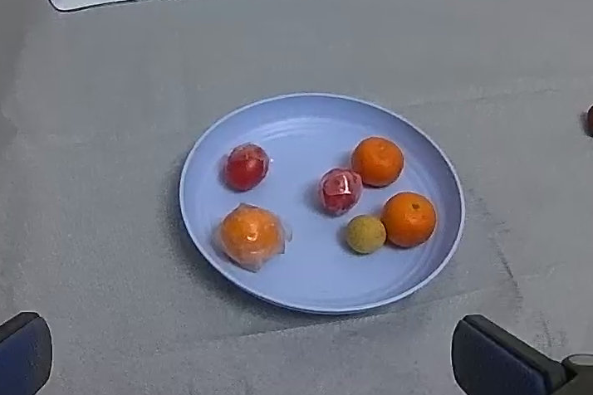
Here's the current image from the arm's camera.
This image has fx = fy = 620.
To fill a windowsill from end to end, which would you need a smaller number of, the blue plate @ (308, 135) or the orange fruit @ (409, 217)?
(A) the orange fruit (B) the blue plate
B

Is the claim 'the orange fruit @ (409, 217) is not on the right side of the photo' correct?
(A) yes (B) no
B

